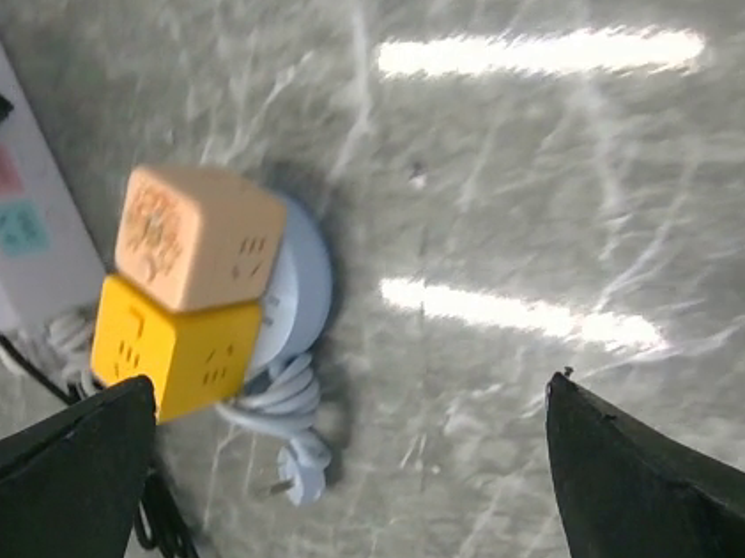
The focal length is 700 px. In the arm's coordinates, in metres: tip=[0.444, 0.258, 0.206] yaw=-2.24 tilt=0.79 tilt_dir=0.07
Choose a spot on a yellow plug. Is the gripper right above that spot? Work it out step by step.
Yellow plug: at (193, 356)
Spot straight below the gripper: (612, 237)
Offset right in the image ≈ -0.174 m
Offset up in the image ≈ -0.067 m
Image right, in the arm's axes = (cos(yaw), sin(yaw)) = (cos(-2.24), sin(-2.24)) = (-0.620, -0.784)
Image up, in the arm's axes = (-sin(yaw), cos(yaw)) = (0.784, -0.620)
Move = offset right * image right + offset up * image up = -0.174 * (-0.620, -0.784) + (-0.067) * (0.784, -0.620) = (0.055, 0.178) m
Target = tip + move = (0.444, 0.258) + (0.055, 0.178) = (0.499, 0.436) m
Length of the move = sqrt(0.055^2 + 0.178^2) = 0.186 m
Lined up (within 0.02 m)? 0.186 >= 0.02, so no
